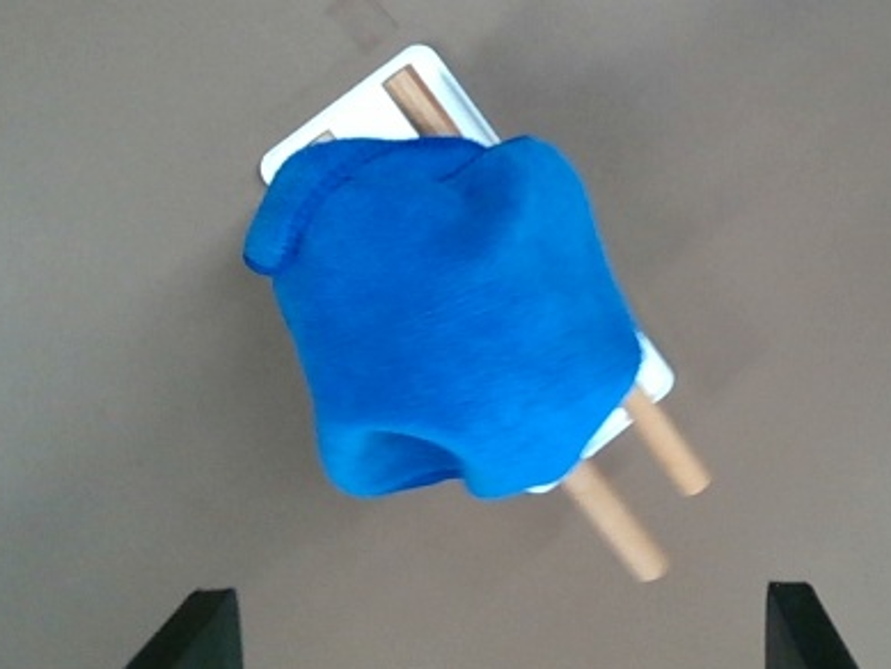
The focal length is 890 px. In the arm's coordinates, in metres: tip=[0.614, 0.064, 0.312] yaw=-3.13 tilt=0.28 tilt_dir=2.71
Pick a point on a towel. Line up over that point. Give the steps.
Towel: at (447, 317)
Going straight down, the gripper lands at: (428, 375)
Gap right in the picture ≈ 0.008 m
Gap up in the picture ≈ 0.017 m
Picture right, in the arm's axes = (cos(yaw), sin(yaw)) = (cos(-3.13), sin(-3.13)) = (-1.000, -0.012)
Picture up, in the arm's axes = (-sin(yaw), cos(yaw)) = (0.012, -1.000)
Move = gap right × picture right + gap up × picture up = 0.008 × (-1.000, -0.012) + 0.017 × (0.012, -1.000) = (-0.008, -0.017) m
New position = tip + move = (0.614, 0.064) + (-0.008, -0.017) = (0.606, 0.047) m
Distance to move = √((-0.008)² + (-0.017)²) = 0.019 m
Already lined up (within 0.02 m)? 0.019 < 0.02, so yes
